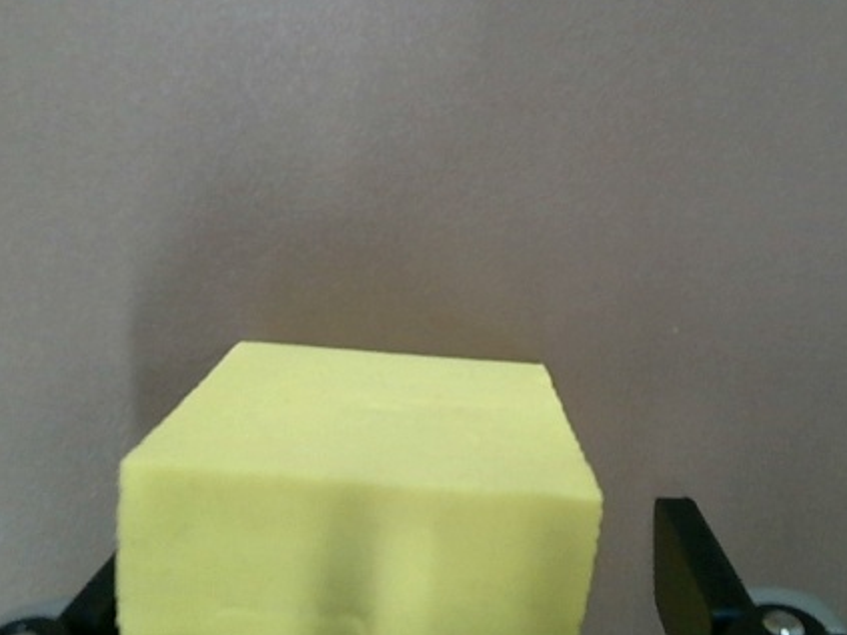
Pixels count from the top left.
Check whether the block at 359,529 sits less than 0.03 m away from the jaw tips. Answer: No.
